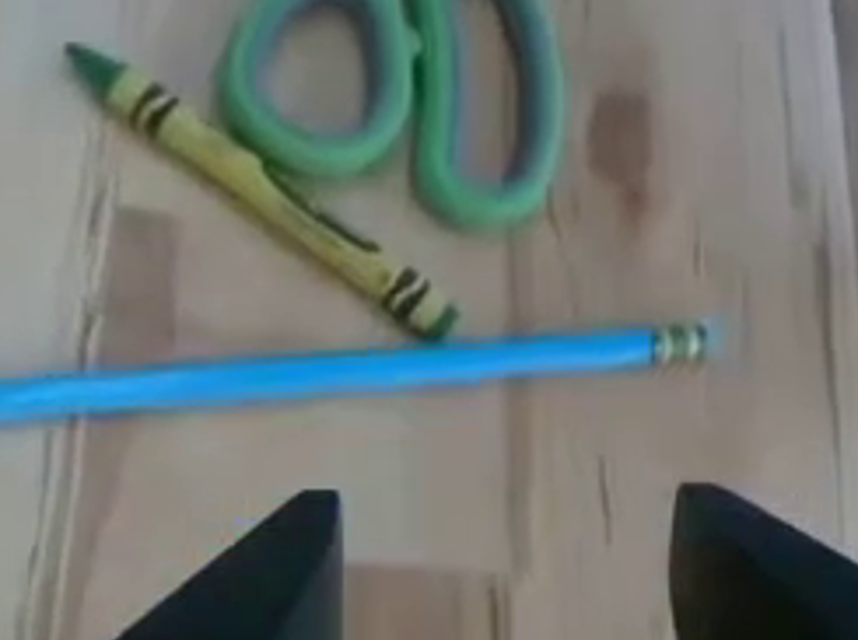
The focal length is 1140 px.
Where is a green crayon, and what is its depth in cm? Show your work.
Position in the image: (253, 201)
Endpoints: (64, 47), (454, 332)
Size in pixels = sqrt((454 - 64)**2 + (332 - 47)**2) = 483 px
Physical size ~ 9.4 cm
Distance from the camera = focal length * physical size / size in pixels = 1140 * 9.4 / 483 = 22.2 cm
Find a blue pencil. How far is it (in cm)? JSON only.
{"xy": [239, 382], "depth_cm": 21.1}
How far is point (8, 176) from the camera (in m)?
0.211
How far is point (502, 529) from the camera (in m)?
0.225
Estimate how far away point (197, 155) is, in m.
0.220
